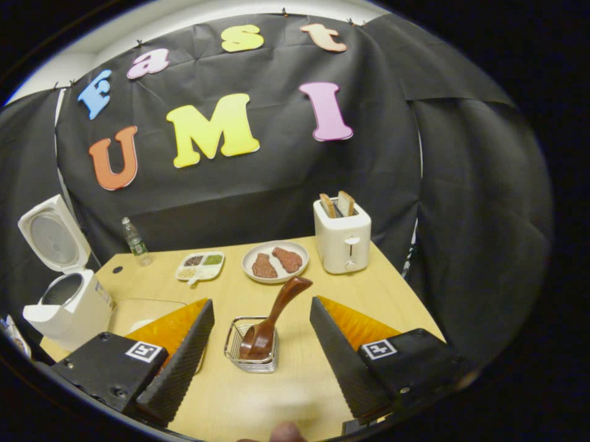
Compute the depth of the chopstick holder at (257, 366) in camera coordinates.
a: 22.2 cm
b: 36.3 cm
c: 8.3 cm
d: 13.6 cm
a
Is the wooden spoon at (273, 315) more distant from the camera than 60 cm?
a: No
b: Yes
a
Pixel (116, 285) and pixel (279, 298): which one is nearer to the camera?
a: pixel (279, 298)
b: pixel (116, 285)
a
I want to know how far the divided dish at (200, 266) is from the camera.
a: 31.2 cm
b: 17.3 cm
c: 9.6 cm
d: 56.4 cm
d
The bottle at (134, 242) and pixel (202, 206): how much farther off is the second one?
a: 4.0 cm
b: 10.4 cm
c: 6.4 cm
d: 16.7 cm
d
